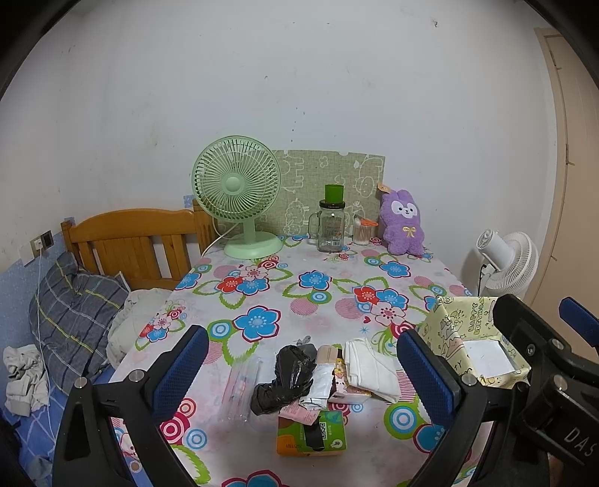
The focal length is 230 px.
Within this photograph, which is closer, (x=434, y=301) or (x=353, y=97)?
(x=434, y=301)

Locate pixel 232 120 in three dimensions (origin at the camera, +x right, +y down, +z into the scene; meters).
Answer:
(-0.224, -0.455, 0.616)

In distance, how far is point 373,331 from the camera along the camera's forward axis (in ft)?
1.225

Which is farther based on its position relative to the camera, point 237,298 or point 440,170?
point 440,170

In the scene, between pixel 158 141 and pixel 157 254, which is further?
pixel 157 254

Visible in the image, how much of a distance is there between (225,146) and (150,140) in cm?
44.9

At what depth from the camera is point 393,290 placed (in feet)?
1.595

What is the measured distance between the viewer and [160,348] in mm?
318

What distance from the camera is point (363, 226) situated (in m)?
0.682

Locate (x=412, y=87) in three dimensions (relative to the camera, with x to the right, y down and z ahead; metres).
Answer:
(0.374, -0.590, 0.545)

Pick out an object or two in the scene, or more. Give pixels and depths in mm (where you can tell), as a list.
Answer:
- green patterned board (330, 180)
- silver packet (318, 384): 228 mm
- clear plastic sleeve (240, 386)
- toothpick jar (362, 230): 700 mm
- green tissue pack (311, 433): 194 mm
- folded white cloth (369, 365): 245 mm

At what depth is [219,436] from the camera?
202mm

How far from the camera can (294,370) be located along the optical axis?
0.221m

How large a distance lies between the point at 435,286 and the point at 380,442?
40.9 centimetres

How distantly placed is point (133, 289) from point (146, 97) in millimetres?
825

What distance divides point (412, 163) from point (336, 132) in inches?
10.99

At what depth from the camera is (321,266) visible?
58.8cm

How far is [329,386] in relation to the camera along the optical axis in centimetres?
22.3
